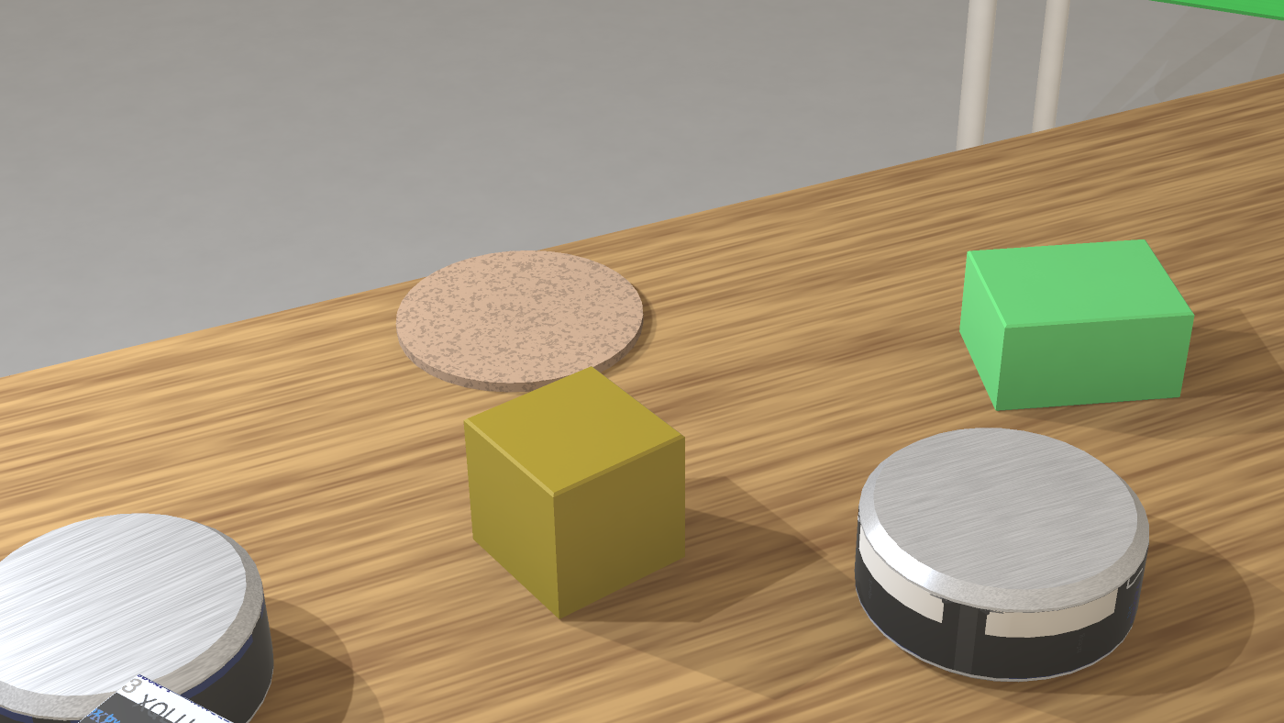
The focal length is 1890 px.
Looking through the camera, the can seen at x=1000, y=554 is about 54.0 cm away.
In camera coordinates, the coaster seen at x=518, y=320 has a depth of 70.4 cm.
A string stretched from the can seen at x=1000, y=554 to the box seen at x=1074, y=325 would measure 12.9 cm.
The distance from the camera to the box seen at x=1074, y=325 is 64.1 cm.
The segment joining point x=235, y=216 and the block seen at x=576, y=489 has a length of 191.7 cm.
